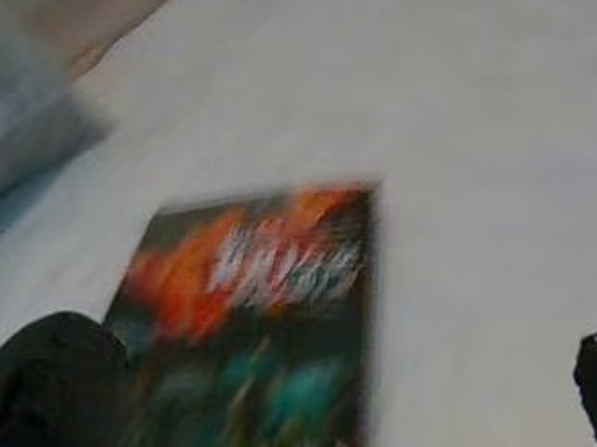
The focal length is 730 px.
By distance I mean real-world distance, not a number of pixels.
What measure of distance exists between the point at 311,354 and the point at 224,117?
0.284 m

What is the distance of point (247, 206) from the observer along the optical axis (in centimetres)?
43.7

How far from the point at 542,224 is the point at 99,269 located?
258 millimetres

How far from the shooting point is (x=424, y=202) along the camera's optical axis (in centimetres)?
43.8

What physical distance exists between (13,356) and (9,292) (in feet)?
1.251

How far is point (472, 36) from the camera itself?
61.9 cm

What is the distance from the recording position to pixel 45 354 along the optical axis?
0.084m

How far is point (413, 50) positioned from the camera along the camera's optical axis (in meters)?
0.615

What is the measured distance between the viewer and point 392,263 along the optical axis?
398mm

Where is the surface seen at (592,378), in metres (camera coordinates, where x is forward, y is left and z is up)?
(0.102, -0.042, -0.022)

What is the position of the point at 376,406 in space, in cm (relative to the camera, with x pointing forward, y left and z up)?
(32.1, -3.4, -8.2)

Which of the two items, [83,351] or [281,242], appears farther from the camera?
[281,242]

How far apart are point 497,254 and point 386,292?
0.211 feet

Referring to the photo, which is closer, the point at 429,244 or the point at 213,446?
the point at 213,446

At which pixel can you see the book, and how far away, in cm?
(245, 333), 35.3 cm

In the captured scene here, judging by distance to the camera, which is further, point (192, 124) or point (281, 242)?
point (192, 124)

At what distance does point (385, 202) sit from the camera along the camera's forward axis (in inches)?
17.49

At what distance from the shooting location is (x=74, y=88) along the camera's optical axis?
0.610 metres
